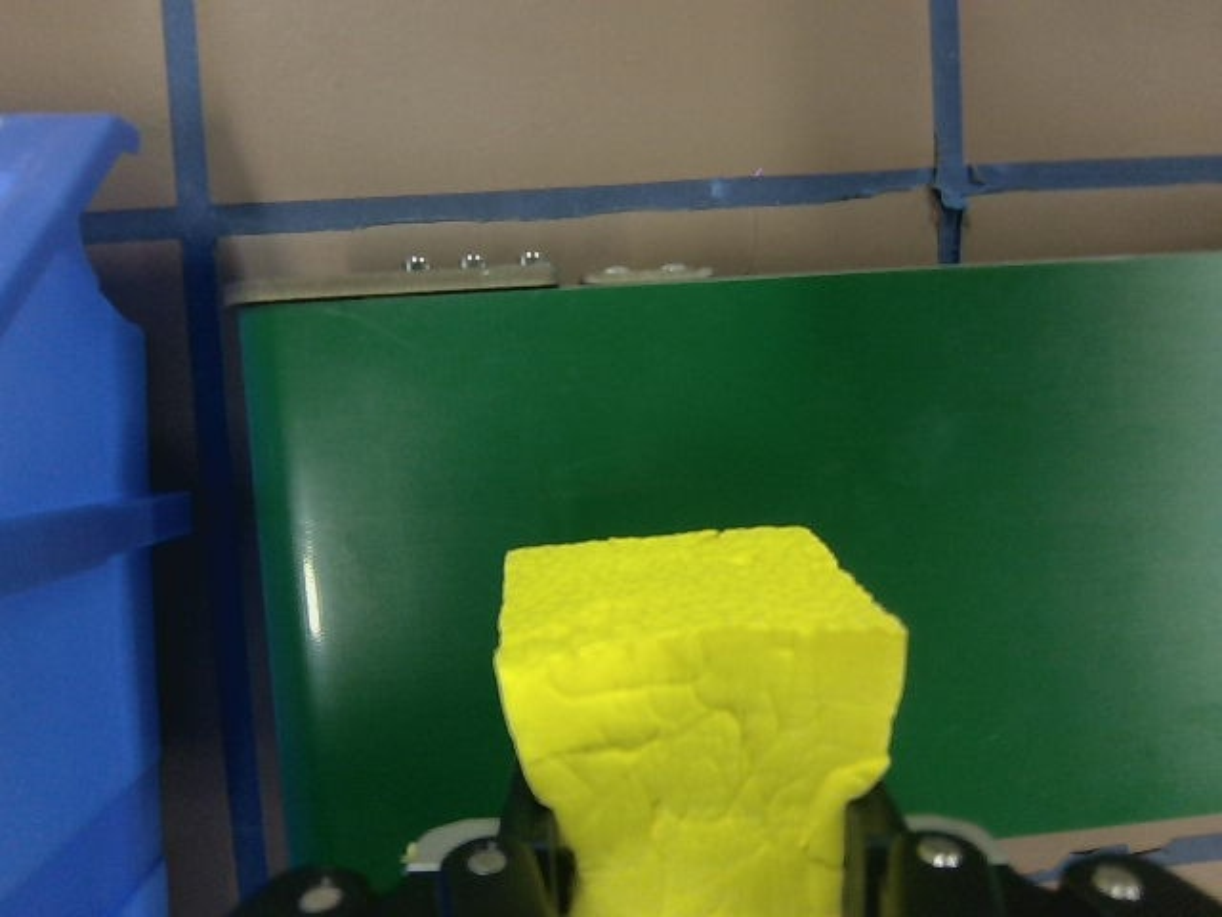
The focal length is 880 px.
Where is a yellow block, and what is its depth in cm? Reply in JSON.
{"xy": [701, 682], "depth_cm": 12.7}
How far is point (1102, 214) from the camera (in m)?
0.295
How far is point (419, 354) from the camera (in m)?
0.213
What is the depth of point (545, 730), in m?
0.128
